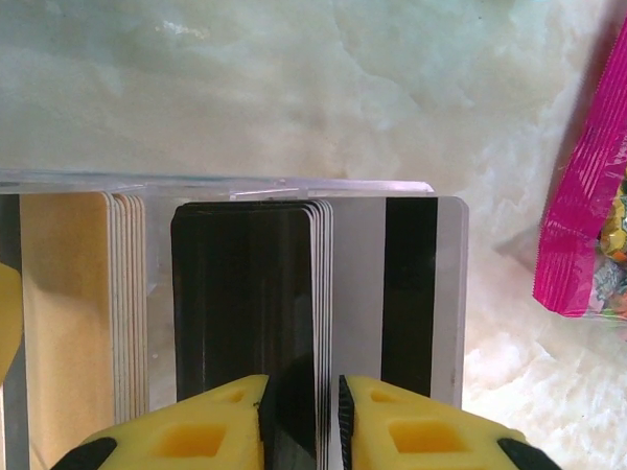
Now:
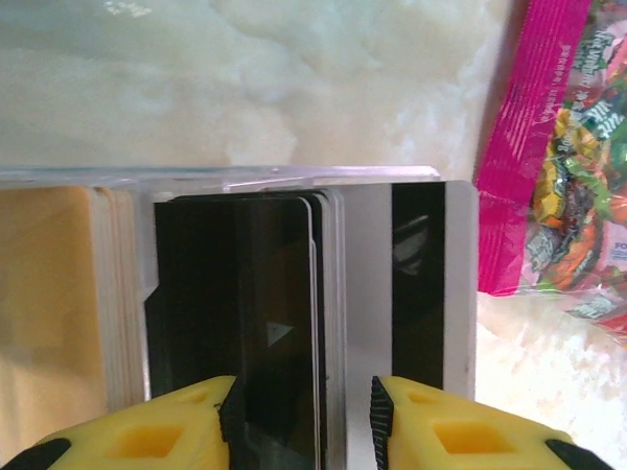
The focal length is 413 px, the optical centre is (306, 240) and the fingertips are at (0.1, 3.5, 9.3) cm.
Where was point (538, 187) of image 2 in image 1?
[607, 223]
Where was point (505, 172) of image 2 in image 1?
[576, 207]
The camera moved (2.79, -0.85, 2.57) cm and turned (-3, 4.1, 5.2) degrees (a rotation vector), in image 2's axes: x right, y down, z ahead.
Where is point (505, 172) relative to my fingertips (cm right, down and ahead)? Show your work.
Match in image 1: (576, 207)
Lens distortion: small, but the parallax is too slight for a reliable depth
Depth ≈ 19.2 cm
Right of the camera = (x - centre x) · depth / focal length = (505 - 306) · 19.2 / 413 = 9.3 cm
Down from the camera = (y - centre y) · depth / focal length = (172 - 240) · 19.2 / 413 = -3.2 cm
Offset = (right, down, depth) - fingertips = (9.3, -3.2, 19.2) - (0.1, 3.5, 9.3) = (9.2, -6.7, 9.9) cm
Between the fingers? no
